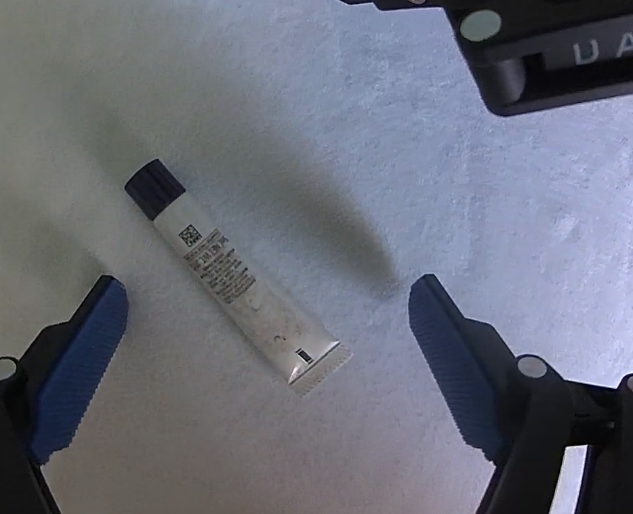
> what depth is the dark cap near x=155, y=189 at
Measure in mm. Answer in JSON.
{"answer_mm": 106}
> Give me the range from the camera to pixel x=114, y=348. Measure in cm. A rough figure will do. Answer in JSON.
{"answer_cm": 10}
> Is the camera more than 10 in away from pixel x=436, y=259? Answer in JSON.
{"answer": false}
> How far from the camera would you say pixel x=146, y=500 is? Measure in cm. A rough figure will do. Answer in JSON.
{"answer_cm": 12}
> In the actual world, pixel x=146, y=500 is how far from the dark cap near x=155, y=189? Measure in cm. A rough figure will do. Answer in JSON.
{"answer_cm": 11}
